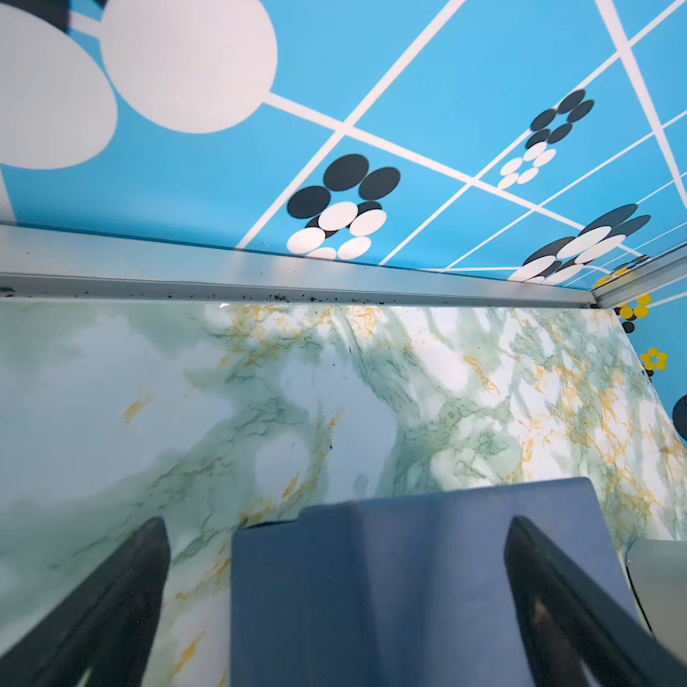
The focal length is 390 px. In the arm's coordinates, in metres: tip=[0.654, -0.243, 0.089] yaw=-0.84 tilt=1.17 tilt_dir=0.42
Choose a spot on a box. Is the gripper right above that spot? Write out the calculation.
Box: pixel (356, 592)
Going straight down, the gripper lands at: (332, 538)
Offset right in the image ≈ 0.003 m
Offset up in the image ≈ -0.010 m
Image right, in the arm's axes = (cos(yaw), sin(yaw)) = (cos(-0.84), sin(-0.84)) = (0.667, -0.745)
Image up, in the arm's axes = (-sin(yaw), cos(yaw)) = (0.745, 0.667)
Move = offset right × image right + offset up × image up = 0.003 × (0.667, -0.745) + (-0.010) × (0.745, 0.667) = (-0.005, -0.009) m
New position = tip + move = (0.654, -0.243) + (-0.005, -0.009) = (0.649, -0.252) m
Length of the move = √((-0.005)² + (-0.009)²) = 0.010 m
Lined up (within 0.02 m)? 0.010 < 0.02, so yes
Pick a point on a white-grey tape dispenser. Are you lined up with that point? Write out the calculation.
White-grey tape dispenser: pixel (678, 592)
Going straight down, the gripper lands at: (332, 538)
Offset right in the image ≈ 0.335 m
Offset up in the image ≈ -0.009 m
Image right, in the arm's axes = (cos(yaw), sin(yaw)) = (cos(-0.84), sin(-0.84)) = (0.667, -0.745)
Image up, in the arm's axes = (-sin(yaw), cos(yaw)) = (0.745, 0.667)
Move = offset right × image right + offset up × image up = 0.335 × (0.667, -0.745) + (-0.009) × (0.745, 0.667) = (0.217, -0.256) m
New position = tip + move = (0.654, -0.243) + (0.217, -0.256) = (0.871, -0.499) m
Length of the move = √(0.217² + (-0.256)²) = 0.336 m
Lined up (within 0.02 m)? 0.336 ≥ 0.02, so no
